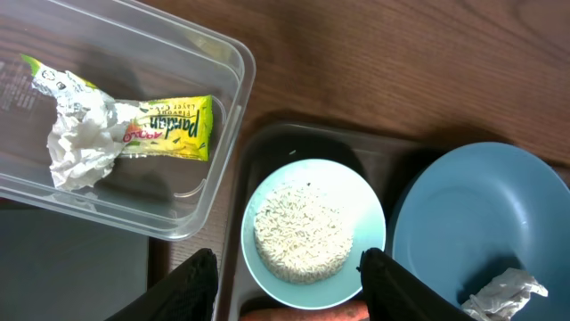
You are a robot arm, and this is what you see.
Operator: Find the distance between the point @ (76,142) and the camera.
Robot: 210 mm
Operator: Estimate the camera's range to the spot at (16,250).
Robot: 240 mm
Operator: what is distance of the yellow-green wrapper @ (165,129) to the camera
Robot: 237 mm
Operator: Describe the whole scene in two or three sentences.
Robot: A clear bin at the upper left holds a crumpled white, yellow and green wrapper, and the surface behind it is dark brown wood. Near the middle, a pale bowl with a round, rough-textured, light-coloured item sits on a dark tray, with a blue dish to its right holding a crumpled whitish piece. Two black gripper fingers reach in from the bottom edge.
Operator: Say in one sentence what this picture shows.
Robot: A top-down view of a dark wooden table with a clear plastic bin holding a crumpled wrapper, a pale bowl with a round, light-coloured food item in it, and a blue plate or bowl with a crumpled piece of wrapper.
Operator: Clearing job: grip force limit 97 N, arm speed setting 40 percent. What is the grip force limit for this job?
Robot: 97 N
